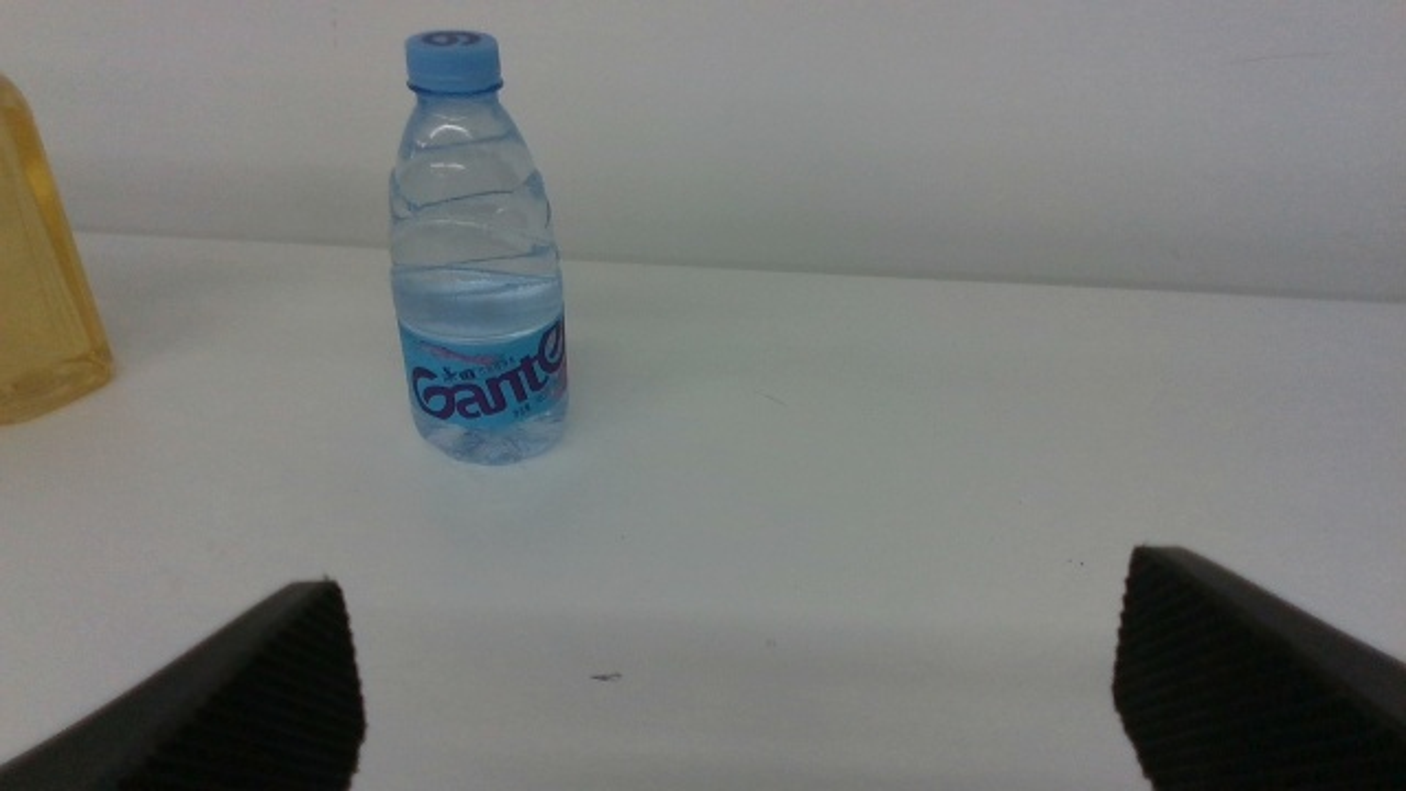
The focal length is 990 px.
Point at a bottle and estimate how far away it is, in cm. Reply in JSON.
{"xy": [475, 266], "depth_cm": 36.6}
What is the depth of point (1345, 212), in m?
0.627
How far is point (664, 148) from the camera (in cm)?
61.0
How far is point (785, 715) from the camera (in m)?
0.311
